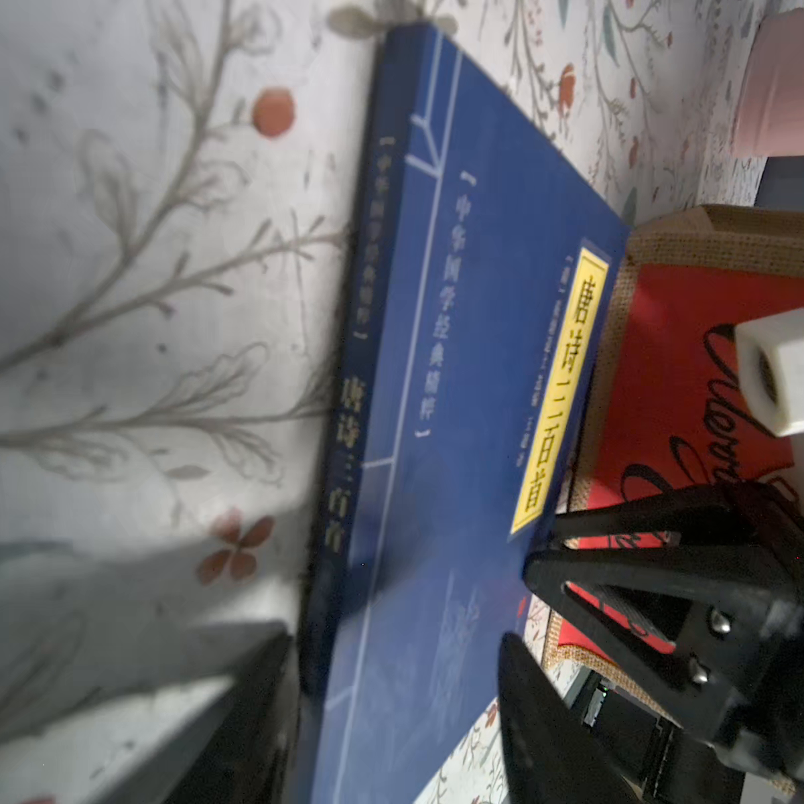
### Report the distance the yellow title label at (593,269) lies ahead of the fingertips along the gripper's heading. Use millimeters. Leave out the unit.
91

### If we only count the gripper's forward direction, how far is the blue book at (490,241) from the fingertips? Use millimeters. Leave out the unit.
38

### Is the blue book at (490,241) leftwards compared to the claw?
no

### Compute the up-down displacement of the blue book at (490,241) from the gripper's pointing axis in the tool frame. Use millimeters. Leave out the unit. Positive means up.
73

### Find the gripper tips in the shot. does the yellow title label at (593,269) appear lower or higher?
higher

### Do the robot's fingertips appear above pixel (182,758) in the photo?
yes

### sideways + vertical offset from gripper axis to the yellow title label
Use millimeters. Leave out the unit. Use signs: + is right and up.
[67, 57]

